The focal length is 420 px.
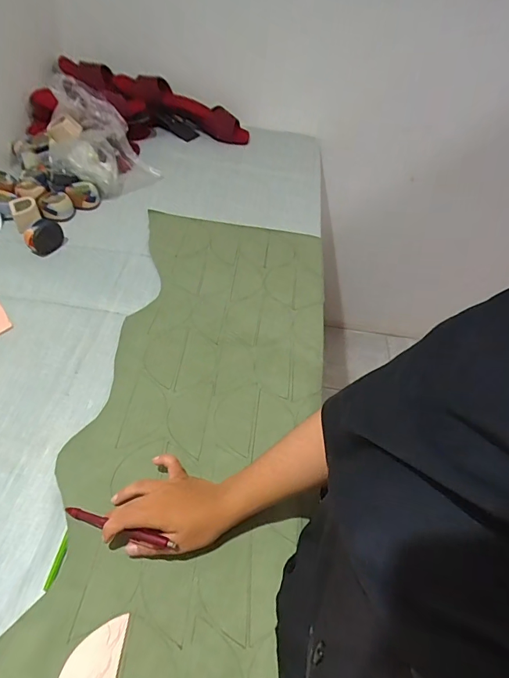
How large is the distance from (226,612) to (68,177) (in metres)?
0.808

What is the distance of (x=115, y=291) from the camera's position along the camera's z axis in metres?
0.718

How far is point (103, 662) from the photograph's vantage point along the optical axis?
1.302 ft

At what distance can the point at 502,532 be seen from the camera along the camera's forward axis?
164 mm

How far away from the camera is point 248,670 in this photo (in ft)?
1.319

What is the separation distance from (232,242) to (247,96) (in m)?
0.467

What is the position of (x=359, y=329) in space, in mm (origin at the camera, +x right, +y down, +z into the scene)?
(446, -41, 1773)

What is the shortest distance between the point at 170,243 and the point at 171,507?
0.521 m

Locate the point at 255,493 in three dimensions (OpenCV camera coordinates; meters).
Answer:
(0.001, 0.160, 0.432)

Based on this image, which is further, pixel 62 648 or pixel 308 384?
pixel 308 384

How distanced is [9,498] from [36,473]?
3.7cm

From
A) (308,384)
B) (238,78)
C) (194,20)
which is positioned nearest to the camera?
(308,384)

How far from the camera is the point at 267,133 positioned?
3.957 ft

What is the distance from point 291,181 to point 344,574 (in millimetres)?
945

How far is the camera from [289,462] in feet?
1.373

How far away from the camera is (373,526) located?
0.213 meters

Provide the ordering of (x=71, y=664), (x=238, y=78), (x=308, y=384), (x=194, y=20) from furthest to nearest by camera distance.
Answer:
1. (x=238, y=78)
2. (x=194, y=20)
3. (x=308, y=384)
4. (x=71, y=664)

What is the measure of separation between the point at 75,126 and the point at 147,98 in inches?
11.32

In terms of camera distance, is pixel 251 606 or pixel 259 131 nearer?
pixel 251 606

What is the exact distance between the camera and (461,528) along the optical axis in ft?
0.577

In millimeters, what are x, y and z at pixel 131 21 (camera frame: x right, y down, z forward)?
(-307, -794, 1041)

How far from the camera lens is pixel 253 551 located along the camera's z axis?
0.463m
